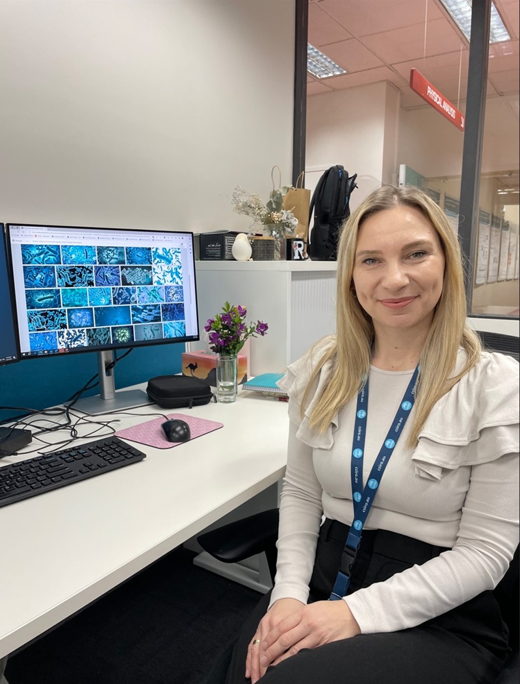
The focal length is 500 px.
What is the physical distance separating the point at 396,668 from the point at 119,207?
5.42ft

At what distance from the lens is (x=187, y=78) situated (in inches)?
82.8

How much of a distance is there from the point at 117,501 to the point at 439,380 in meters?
0.68

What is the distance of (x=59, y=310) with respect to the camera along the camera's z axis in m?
1.47

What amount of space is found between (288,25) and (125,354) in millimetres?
2087

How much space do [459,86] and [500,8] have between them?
113 inches

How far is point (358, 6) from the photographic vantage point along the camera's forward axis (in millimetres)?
2904

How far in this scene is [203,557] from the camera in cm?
203

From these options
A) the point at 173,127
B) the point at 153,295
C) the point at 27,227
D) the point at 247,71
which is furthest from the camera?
the point at 247,71

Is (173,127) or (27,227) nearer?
(27,227)

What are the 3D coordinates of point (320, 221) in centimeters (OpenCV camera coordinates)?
(27, -54, 226)

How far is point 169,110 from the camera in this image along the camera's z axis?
204 centimetres

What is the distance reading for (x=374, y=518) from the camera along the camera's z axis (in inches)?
38.8

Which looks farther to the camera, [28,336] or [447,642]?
[28,336]

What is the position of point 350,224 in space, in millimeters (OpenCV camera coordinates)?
(191, -249, 1066)

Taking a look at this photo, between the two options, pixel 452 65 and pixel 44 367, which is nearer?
pixel 44 367

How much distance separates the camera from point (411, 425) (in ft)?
3.19

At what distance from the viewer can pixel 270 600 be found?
105 cm

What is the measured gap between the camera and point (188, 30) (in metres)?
2.09

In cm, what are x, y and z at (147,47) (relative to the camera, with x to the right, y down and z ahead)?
(-43, -113, 192)

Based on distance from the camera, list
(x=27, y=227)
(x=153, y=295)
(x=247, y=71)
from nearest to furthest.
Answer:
1. (x=27, y=227)
2. (x=153, y=295)
3. (x=247, y=71)

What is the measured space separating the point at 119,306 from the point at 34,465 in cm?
62

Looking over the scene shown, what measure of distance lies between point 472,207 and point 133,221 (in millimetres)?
1756
